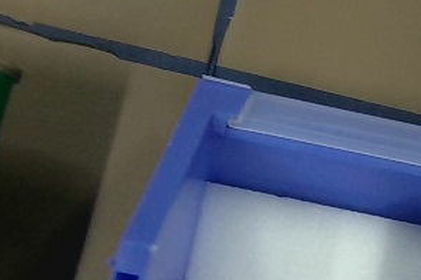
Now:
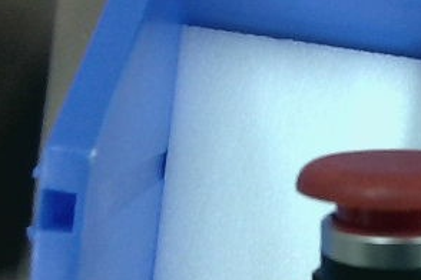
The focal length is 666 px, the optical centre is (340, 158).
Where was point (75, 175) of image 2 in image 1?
[140, 262]
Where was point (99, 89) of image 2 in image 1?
[160, 209]
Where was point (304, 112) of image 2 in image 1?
[297, 254]
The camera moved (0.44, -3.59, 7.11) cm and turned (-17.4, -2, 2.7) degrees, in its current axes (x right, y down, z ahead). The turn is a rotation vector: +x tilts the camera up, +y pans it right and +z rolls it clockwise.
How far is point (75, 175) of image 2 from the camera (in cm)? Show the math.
In image 1: (140, 262)
Lens distortion: small
With the camera's turn undone = (140, 262) rotated by (17.4, 2, -2.7) degrees = (166, 67)
Parallax in y = 67 - 175 = -108 px
Pixels from centre = 67 - 158 = -91 px
Depth = (focal length * move down - pixels from centre * move ahead) / parallax = (666 * (-3.59) - (-91) * 7.11) / (-108) = (-2390.94 - (-647.01)) / (-108) = -1743.93 / (-108) = 16.1 cm
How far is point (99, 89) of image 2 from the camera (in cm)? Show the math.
In image 1: (160, 209)
Lens distortion: small
With the camera's turn undone = (160, 209) rotated by (17.4, 2, -2.7) degrees = (179, 13)
Parallax in x = 179 - 99 = 80 px
Pixels from centre = 179 - 340 = -161 px
Depth = (focal length * move right - pixels from centre * move ahead) / parallax = (666 * 0.44 - (-161) * 7.11) / 80 = (293.04 - (-1144.71)) / 80 = 1437.75 / 80 = 18.0 cm
